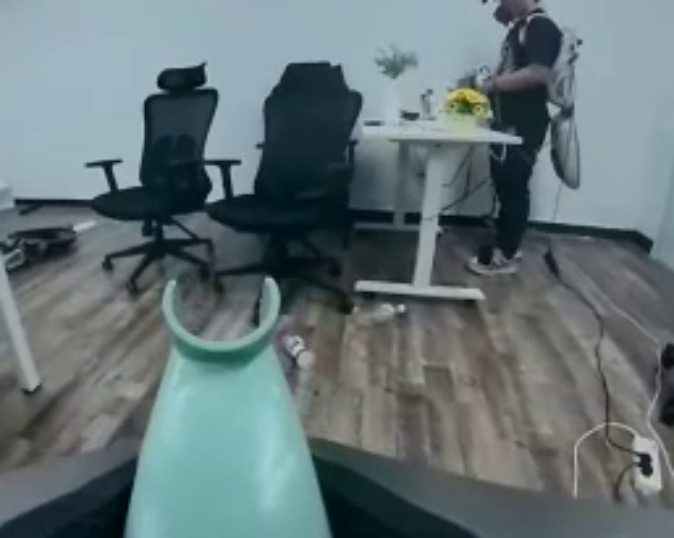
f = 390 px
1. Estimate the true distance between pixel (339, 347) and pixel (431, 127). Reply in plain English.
The distance of pixel (339, 347) from pixel (431, 127) is about 0.96 m.
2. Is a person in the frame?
Yes.
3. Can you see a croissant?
No.
